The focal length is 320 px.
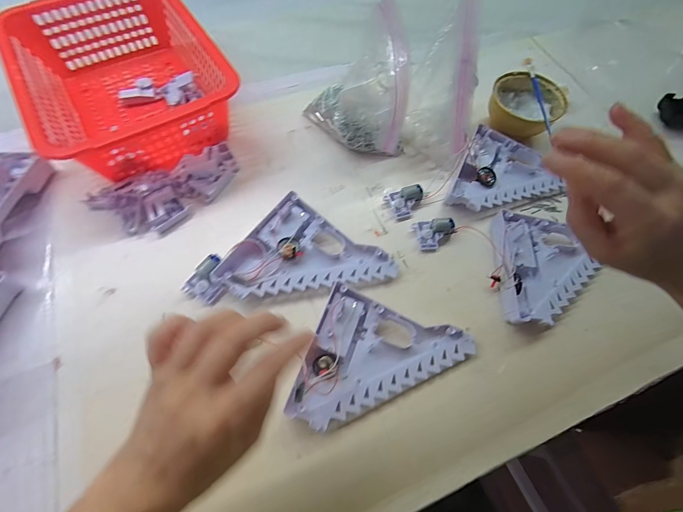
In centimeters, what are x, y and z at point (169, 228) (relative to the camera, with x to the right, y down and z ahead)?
(-21.0, -3.4, 39.2)

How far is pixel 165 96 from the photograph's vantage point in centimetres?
47.4

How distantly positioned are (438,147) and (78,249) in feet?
1.541

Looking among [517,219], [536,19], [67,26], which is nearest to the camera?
[517,219]

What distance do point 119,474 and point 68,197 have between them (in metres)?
0.370

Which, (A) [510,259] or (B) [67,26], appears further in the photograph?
(B) [67,26]

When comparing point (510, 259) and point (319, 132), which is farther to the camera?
point (319, 132)

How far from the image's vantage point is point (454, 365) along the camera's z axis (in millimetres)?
334

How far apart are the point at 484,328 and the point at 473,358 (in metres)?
0.039

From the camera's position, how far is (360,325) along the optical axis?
34.2 centimetres

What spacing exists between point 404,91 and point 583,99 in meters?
0.376

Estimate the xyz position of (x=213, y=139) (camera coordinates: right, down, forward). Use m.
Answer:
(-0.174, -0.159, 0.438)

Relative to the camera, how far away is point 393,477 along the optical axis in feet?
0.956

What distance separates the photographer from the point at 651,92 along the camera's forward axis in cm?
65.4

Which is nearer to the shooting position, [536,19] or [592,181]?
[592,181]

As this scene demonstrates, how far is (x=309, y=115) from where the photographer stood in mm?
476

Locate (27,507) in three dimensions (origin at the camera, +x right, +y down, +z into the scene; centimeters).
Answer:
(-26.2, 21.0, 26.9)

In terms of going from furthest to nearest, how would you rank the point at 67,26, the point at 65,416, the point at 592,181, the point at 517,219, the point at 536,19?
the point at 536,19
the point at 67,26
the point at 517,219
the point at 65,416
the point at 592,181

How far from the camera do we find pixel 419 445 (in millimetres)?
304

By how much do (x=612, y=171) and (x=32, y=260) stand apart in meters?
0.547

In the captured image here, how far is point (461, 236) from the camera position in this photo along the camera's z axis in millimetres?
399

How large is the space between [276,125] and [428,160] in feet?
0.749

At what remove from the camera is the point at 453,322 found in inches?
14.25
